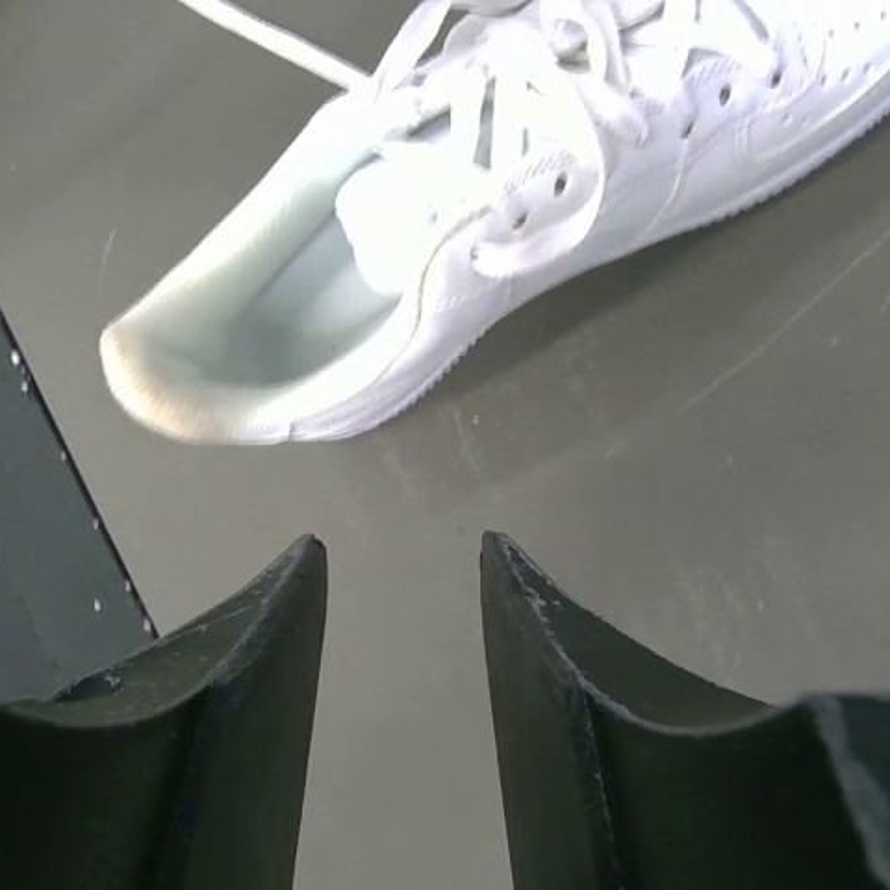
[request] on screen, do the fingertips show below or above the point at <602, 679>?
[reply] above
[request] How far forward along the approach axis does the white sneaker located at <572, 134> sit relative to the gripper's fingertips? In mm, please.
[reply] 94
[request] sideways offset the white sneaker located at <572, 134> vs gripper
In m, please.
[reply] 0.041 right
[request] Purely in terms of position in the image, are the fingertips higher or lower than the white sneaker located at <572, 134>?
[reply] lower
